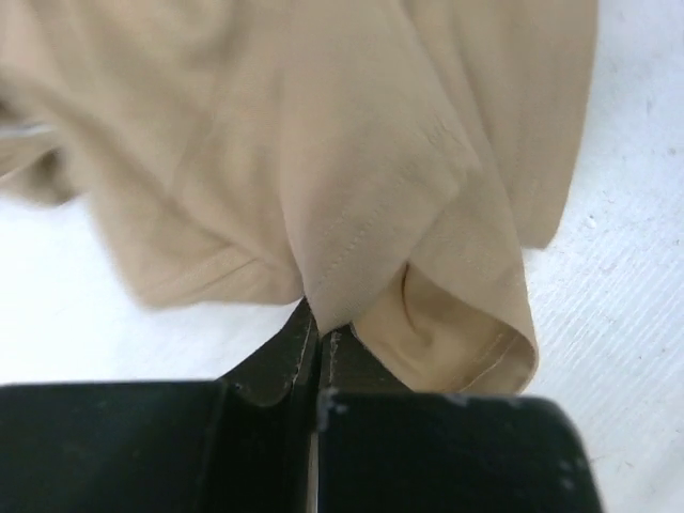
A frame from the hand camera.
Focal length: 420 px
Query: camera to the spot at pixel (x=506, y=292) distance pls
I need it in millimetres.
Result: Around 158mm
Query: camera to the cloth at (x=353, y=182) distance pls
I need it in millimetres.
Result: Around 138mm
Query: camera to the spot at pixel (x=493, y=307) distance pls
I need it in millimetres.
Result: Around 158mm
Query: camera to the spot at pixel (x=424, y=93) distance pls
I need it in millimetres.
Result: Around 141mm
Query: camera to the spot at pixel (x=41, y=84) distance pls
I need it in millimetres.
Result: Around 168mm
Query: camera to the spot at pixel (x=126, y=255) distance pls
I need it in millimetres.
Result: Around 182mm
